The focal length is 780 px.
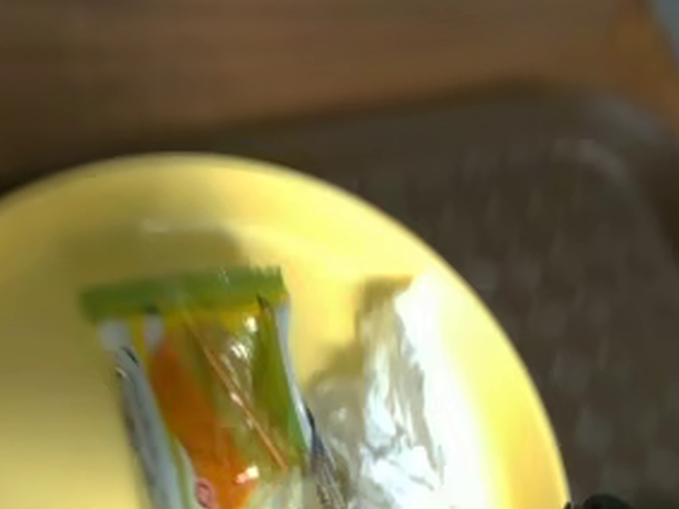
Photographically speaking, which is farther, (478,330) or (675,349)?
(675,349)

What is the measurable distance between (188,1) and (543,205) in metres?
0.134

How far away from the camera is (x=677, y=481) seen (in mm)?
249

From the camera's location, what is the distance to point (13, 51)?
0.729 feet

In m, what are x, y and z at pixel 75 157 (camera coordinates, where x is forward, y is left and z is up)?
(0.217, 0.076, 0.028)

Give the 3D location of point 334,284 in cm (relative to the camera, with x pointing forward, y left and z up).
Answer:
(21.8, 0.2, -0.8)

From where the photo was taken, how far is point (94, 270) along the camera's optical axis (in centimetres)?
19.8

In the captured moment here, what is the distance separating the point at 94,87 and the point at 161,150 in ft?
0.093

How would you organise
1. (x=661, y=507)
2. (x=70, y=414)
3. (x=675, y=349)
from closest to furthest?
(x=70, y=414), (x=661, y=507), (x=675, y=349)

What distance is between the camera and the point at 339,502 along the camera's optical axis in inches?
7.37

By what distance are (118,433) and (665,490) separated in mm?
163

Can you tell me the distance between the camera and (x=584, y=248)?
26.8 cm

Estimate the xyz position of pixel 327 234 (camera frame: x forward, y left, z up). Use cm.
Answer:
(21.6, 0.4, 0.6)

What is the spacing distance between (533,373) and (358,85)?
10.6 cm

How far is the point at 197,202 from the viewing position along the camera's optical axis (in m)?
0.206

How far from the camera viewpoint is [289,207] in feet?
0.696

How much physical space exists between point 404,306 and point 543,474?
0.055 m

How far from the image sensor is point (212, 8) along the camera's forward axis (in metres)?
0.252

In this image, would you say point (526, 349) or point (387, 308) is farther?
point (526, 349)

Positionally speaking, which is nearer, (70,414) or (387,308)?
(70,414)

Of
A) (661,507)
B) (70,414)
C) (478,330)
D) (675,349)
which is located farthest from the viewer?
(675,349)

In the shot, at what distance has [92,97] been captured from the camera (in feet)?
0.741

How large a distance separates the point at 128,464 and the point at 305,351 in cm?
5.6
